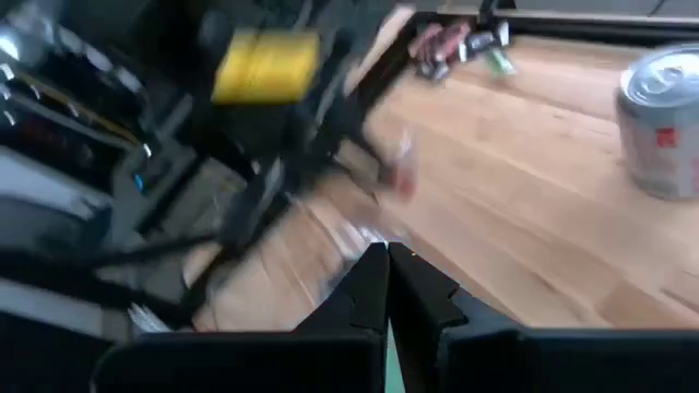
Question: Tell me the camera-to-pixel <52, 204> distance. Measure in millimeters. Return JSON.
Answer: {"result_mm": 2908}

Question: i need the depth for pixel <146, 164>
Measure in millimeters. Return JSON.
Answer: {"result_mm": 1166}

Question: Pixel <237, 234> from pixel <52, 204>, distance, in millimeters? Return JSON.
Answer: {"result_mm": 3628}

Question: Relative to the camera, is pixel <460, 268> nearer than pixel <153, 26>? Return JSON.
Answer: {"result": false}

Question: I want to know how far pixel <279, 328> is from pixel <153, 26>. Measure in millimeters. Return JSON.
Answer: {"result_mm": 448}

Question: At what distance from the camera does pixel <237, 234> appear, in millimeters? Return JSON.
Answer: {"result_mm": 228}

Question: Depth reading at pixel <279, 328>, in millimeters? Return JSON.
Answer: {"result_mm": 522}

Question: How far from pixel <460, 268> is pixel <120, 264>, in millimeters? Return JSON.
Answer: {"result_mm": 523}

